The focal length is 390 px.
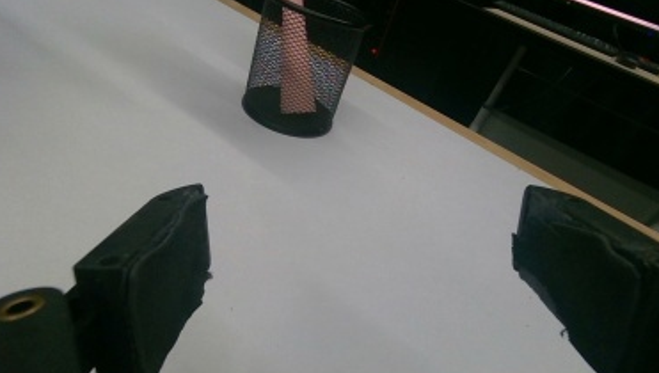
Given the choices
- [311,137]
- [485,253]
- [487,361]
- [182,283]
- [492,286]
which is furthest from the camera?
[311,137]

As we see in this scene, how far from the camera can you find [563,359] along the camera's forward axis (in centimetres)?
21.4

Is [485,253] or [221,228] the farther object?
[485,253]

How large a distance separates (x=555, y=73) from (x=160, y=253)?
1730mm

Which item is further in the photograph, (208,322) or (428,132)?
(428,132)

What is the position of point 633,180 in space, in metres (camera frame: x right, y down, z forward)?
(1.146, -0.024, 1.453)

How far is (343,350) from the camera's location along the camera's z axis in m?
0.18

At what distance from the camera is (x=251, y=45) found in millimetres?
466

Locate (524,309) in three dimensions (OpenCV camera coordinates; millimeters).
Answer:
(119, 75, 237)

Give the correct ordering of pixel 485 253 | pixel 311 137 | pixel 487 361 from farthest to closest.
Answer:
1. pixel 311 137
2. pixel 485 253
3. pixel 487 361

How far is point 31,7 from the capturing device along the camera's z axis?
350 mm

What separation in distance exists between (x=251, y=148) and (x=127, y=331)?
229 millimetres

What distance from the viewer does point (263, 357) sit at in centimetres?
16.2

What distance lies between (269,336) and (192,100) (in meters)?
0.21

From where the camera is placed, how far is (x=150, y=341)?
67 millimetres

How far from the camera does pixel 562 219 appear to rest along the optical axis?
7.9 cm

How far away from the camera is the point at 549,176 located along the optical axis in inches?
19.03

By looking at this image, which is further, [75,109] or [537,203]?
[75,109]

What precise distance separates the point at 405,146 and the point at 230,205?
0.20 meters

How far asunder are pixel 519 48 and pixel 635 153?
575 mm

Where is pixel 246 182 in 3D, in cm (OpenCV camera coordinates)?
(-5.4, -0.3, 25.1)

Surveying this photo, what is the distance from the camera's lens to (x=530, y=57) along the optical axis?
150.3 centimetres

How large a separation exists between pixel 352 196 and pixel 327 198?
21 millimetres
